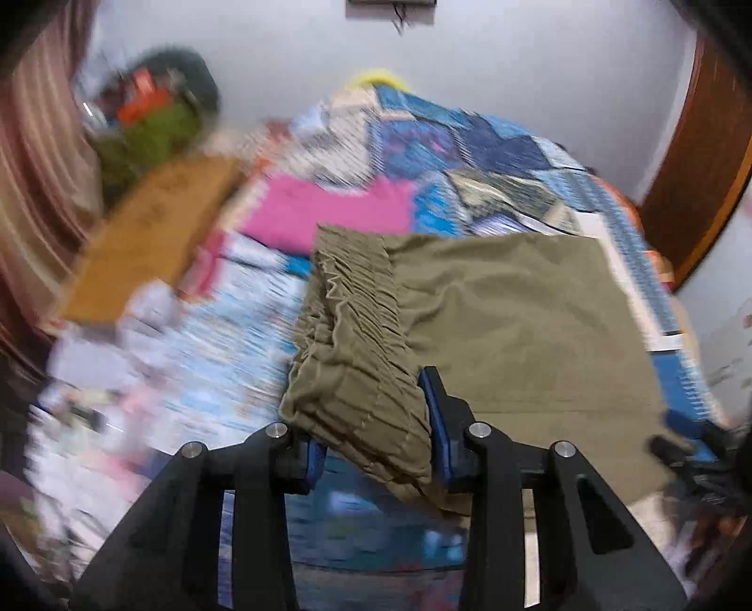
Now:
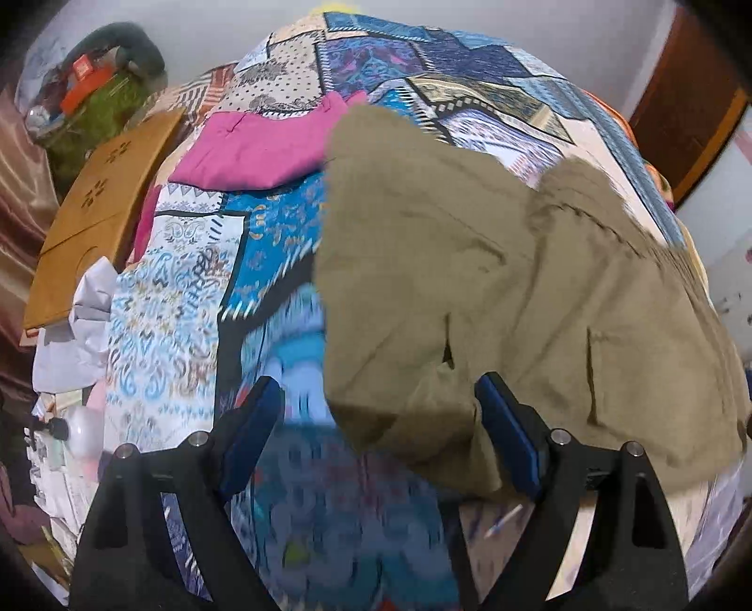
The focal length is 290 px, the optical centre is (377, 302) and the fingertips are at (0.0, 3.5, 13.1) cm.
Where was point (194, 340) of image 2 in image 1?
[257, 374]
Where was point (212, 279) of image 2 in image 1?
[277, 328]
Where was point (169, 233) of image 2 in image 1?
[234, 279]
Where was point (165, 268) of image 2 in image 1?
[232, 308]
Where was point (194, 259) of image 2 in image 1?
[257, 306]
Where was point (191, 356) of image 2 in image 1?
[254, 386]
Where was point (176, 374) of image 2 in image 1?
[238, 398]
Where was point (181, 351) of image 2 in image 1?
[244, 380]
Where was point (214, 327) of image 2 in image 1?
[276, 367]
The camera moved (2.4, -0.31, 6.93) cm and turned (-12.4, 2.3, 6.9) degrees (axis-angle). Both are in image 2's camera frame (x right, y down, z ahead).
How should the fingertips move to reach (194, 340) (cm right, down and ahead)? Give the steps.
In image 1: (257, 374)
Lens distortion: too large to triangulate
Depth by eye ≈ 20.2 cm
Right of the camera ≈ -15.1 cm
Down from the camera ≈ 3.1 cm
From the fingertips = (right, down, depth) − fingertips = (-15.1, 3.1, 20.2) − (0.0, 3.5, 13.1) = (-15.1, -0.4, 7.1) cm
Between the fingers? no
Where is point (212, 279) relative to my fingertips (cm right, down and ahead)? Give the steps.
In image 1: (277, 328)
Lens distortion: too large to triangulate
Depth by eye ≈ 23.4 cm
Right of the camera ≈ -15.1 cm
Down from the camera ≈ -2.1 cm
From the fingertips = (right, down, depth) − fingertips = (-15.1, -2.1, 23.4) − (0.0, 3.5, 13.1) = (-15.1, -5.6, 10.3) cm
Between the fingers? no
